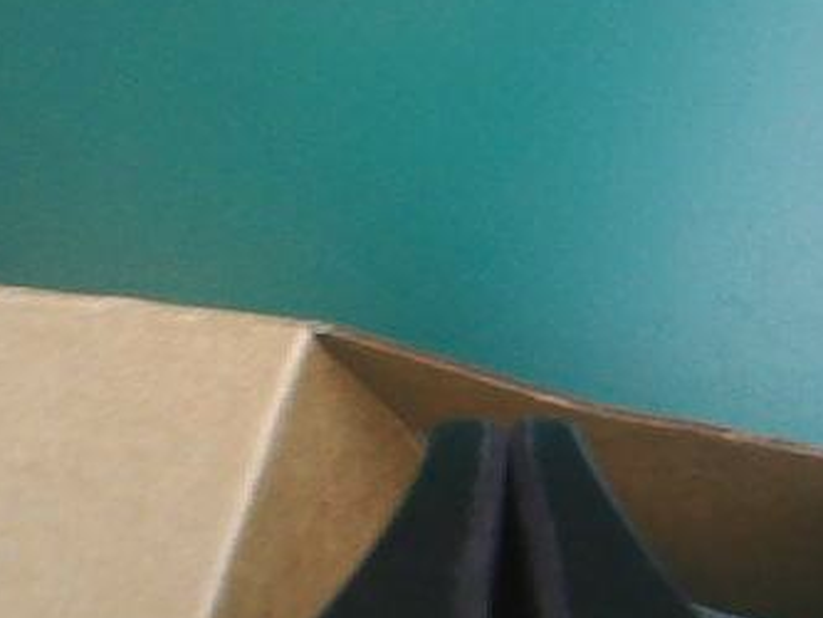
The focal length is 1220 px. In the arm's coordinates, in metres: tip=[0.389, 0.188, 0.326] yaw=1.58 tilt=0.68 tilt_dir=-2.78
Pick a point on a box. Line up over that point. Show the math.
Box: pixel (18, 527)
Going straight down, the gripper lands at: (722, 526)
Error right in the image ≈ -0.087 m
Error up in the image ≈ -0.003 m
Image right, in the arm's axes = (cos(yaw), sin(yaw)) = (cos(1.58), sin(1.58)) = (-0.009, 1.000)
Image up, in the arm's axes = (-sin(yaw), cos(yaw)) = (-1.000, -0.009)
Move = error right * image right + error up * image up = -0.087 * (-0.009, 1.000) + (-0.003) * (-1.000, -0.009) = (0.004, -0.087) m
Goal = tip + move = (0.389, 0.188) + (0.004, -0.087) = (0.393, 0.101) m
Length of the move = sqrt(0.004^2 + (-0.087)^2) = 0.087 m
Lined up before moving (within 0.02 m)? 0.087 >= 0.02, so no
